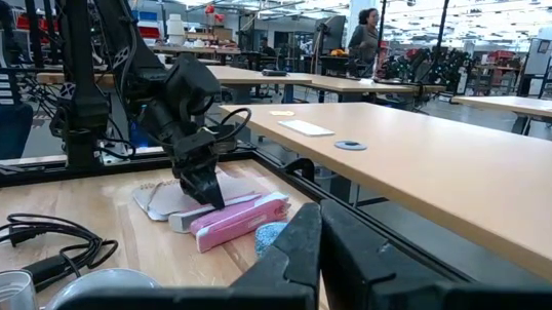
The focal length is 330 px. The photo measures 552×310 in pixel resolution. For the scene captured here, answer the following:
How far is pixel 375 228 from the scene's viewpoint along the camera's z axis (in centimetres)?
45.5

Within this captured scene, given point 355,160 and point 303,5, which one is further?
point 303,5

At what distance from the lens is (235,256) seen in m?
0.41

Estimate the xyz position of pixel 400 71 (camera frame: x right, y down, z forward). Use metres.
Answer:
(1.159, -0.775, 3.056)

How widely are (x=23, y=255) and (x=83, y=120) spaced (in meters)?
0.30

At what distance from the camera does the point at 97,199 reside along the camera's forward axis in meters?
0.56

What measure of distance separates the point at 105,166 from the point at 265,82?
5.096 ft

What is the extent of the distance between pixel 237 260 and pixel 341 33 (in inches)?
144.65

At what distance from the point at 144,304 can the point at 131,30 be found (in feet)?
2.01

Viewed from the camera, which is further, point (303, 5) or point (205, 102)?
point (303, 5)

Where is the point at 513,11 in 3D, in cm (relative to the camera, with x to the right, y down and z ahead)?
(301.8, -181.7, 412.3)

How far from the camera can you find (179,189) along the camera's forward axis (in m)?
0.58

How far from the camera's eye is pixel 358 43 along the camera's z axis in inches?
139.40

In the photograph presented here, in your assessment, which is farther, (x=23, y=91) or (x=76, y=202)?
(x=23, y=91)

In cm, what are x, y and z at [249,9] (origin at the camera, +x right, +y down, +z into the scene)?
(-37.4, -210.8, 490.1)

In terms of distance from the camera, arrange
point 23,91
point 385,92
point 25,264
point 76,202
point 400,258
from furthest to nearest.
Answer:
point 385,92
point 23,91
point 76,202
point 25,264
point 400,258

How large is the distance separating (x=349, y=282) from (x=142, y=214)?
493mm

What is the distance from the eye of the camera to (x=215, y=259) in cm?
40.0

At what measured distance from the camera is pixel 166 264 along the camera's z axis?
0.39 m

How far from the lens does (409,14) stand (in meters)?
4.36

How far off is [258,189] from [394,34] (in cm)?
455.6

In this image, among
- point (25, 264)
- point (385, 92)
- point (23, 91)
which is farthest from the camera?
point (385, 92)

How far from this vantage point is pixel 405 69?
3.01 metres
